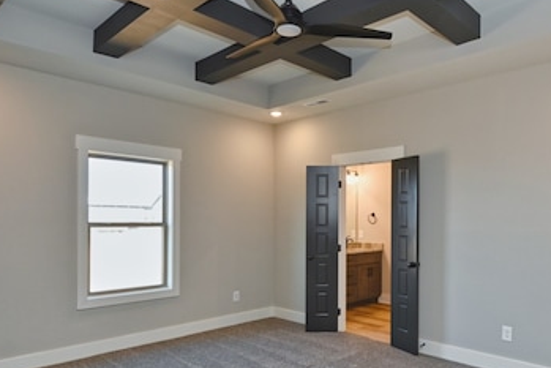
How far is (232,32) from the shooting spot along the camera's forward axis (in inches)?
151

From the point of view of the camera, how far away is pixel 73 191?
186 inches

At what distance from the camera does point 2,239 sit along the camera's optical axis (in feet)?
14.1

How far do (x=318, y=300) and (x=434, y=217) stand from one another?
184 cm

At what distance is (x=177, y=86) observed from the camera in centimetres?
494

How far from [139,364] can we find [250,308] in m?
1.91

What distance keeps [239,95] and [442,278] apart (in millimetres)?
3104

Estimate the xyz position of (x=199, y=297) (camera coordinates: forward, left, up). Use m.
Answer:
(5.53, 0.89, -1.40)

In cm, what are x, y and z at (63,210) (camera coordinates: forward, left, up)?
(466, 202, -28)

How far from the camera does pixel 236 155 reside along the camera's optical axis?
6014 millimetres

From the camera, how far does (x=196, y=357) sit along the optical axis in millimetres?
4462

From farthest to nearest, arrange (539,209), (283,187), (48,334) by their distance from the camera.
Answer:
1. (283,187)
2. (48,334)
3. (539,209)

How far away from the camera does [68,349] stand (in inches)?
179

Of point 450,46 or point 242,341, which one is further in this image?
point 242,341

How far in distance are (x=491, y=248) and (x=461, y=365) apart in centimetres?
116

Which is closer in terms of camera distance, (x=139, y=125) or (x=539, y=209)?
(x=539, y=209)

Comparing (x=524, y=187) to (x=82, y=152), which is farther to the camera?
(x=82, y=152)

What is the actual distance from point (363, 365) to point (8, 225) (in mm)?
3488

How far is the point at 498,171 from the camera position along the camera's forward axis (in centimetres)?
399

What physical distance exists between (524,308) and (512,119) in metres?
1.72

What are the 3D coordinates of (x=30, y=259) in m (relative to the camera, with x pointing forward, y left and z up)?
(4.43, 2.23, -0.72)

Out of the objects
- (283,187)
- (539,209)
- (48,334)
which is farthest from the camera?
(283,187)

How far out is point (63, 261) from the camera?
4.61m
